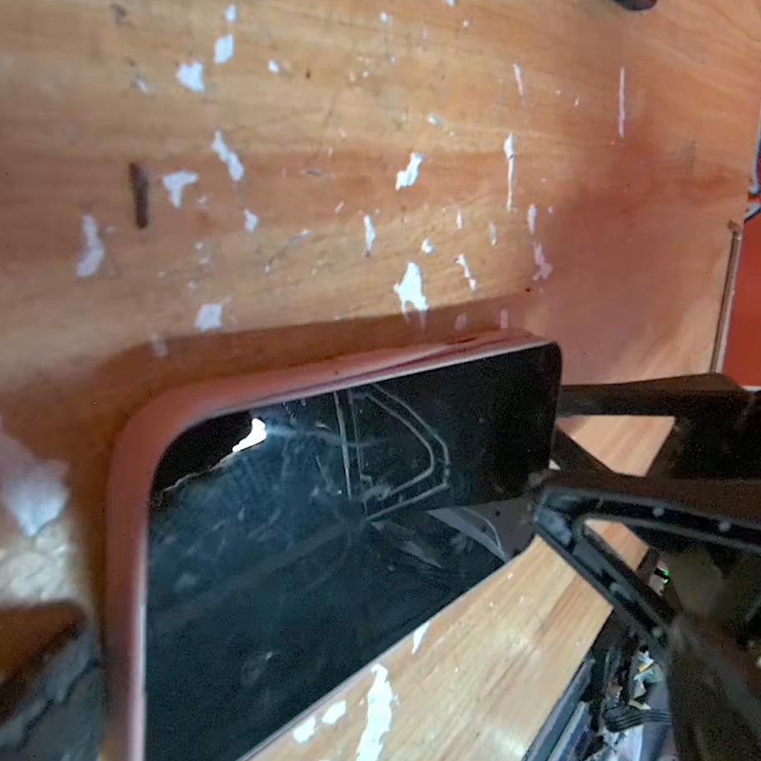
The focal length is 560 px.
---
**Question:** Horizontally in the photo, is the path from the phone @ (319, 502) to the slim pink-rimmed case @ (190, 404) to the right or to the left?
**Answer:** left

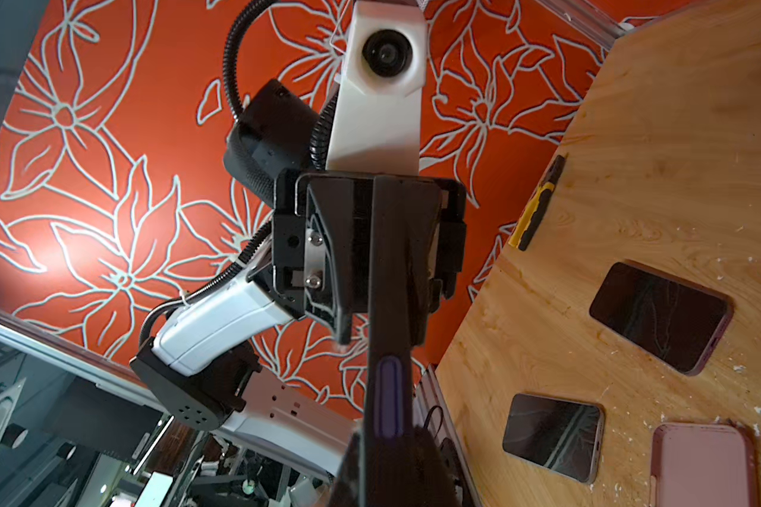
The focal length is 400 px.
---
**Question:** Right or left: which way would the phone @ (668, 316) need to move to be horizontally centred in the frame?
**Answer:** left

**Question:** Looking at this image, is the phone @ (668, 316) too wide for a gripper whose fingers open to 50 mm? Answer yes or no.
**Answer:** yes

